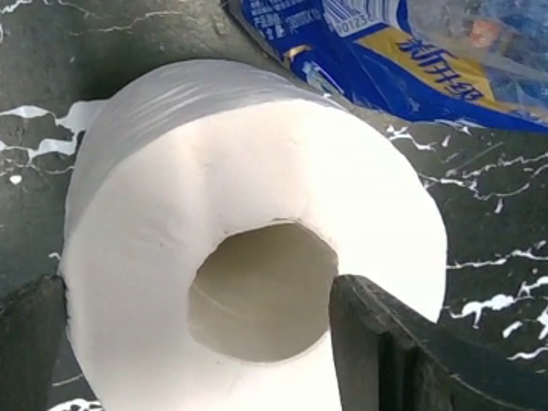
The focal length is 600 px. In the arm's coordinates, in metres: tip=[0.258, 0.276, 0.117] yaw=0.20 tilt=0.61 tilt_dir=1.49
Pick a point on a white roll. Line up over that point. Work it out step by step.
White roll: at (226, 190)
Going straight down, the gripper lands at: (197, 285)
Error right in the picture: about 0.007 m
Error up in the picture: about 0.024 m
Picture right, in the arm's axes = (cos(yaw), sin(yaw)) = (cos(0.20), sin(0.20)) = (0.980, 0.199)
Picture up, in the arm's axes = (-sin(yaw), cos(yaw)) = (-0.199, 0.980)
Move = error right * picture right + error up * picture up = 0.007 * (0.980, 0.199) + 0.024 * (-0.199, 0.980) = (0.002, 0.025) m
Goal = tip + move = (0.258, 0.276) + (0.002, 0.025) = (0.260, 0.301) m
Distance to move = sqrt(0.002^2 + 0.025^2) = 0.025 m
Already lined up (within 0.02 m)? 0.025 >= 0.02, so no
